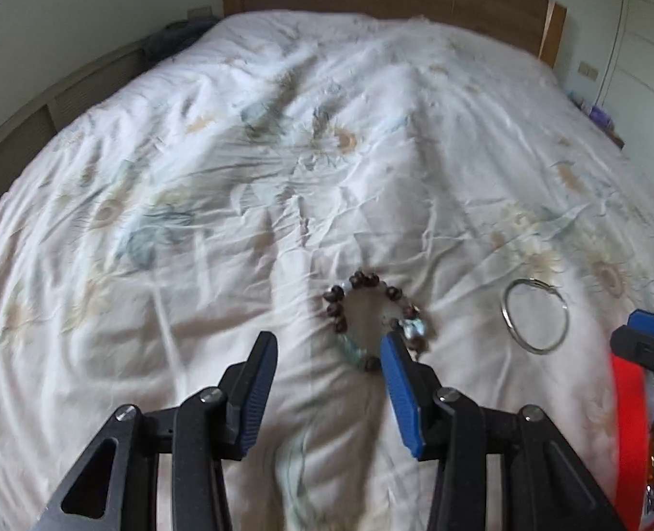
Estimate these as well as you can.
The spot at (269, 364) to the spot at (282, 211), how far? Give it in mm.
Approximately 164mm
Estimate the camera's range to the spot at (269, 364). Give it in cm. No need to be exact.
Approximately 11cm
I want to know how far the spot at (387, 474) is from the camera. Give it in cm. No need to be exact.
Approximately 14cm
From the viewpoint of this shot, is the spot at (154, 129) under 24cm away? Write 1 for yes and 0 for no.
0
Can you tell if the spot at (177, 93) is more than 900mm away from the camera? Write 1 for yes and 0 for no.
0
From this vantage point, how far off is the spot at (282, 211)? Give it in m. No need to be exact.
Approximately 0.25m
